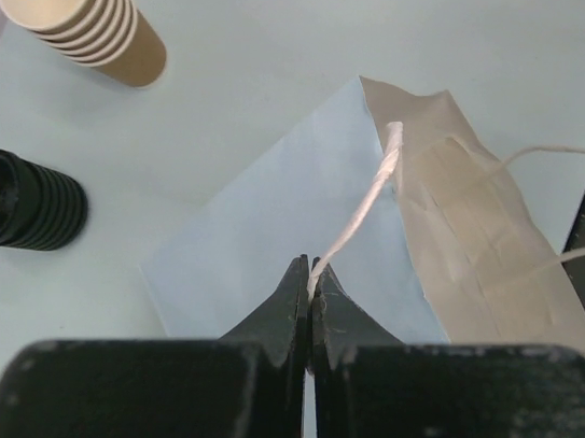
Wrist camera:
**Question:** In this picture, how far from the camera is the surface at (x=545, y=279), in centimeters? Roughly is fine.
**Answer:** 38 centimeters.

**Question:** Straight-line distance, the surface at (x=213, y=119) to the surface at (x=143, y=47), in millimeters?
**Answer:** 98 millimeters.

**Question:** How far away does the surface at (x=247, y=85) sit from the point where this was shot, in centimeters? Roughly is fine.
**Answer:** 47 centimeters.

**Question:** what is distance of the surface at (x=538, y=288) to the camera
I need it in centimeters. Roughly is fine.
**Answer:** 38 centimeters.

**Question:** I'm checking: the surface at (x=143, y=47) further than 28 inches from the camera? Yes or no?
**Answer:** No.

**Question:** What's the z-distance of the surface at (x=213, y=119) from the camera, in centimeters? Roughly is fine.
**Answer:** 47 centimeters.

